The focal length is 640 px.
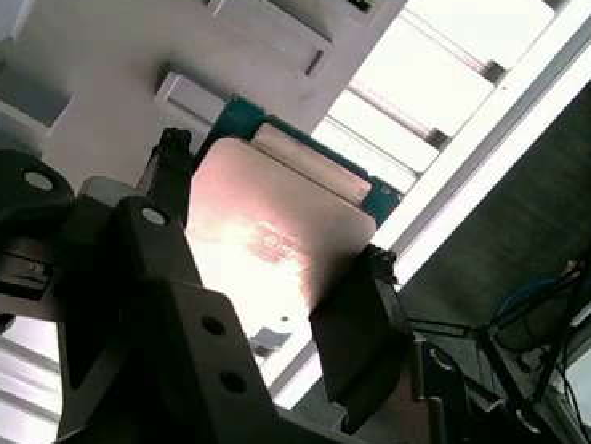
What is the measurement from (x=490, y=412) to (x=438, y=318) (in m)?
1.372

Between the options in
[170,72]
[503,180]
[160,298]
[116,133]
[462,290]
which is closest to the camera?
[160,298]

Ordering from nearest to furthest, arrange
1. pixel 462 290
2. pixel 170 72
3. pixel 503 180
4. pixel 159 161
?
pixel 159 161, pixel 170 72, pixel 503 180, pixel 462 290

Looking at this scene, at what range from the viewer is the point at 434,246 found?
1.188ft

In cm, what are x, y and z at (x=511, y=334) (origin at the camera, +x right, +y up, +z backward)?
(45.4, -23.9, -139.2)

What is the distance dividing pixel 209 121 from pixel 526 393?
1.008 metres

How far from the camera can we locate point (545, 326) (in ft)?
4.598

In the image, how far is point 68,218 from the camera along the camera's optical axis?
0.103 m

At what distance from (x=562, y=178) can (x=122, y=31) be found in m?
1.190

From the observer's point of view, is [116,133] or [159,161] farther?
[116,133]

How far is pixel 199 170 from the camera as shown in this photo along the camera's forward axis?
133 millimetres

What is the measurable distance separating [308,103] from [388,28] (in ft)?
0.158

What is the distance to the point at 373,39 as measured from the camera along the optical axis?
0.985 ft

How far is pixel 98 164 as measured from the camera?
315 millimetres

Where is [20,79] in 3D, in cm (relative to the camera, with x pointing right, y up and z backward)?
(-12.7, 6.6, -28.6)

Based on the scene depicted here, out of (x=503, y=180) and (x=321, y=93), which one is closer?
(x=321, y=93)

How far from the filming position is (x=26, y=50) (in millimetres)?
286

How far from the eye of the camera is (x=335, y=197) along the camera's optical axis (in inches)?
5.50

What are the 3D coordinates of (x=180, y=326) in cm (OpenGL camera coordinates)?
(-1.5, -1.3, -8.0)

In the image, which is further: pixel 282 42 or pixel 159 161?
pixel 282 42

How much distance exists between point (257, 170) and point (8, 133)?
216 mm

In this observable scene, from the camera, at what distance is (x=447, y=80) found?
321mm

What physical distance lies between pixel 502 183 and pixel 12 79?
1.162 m
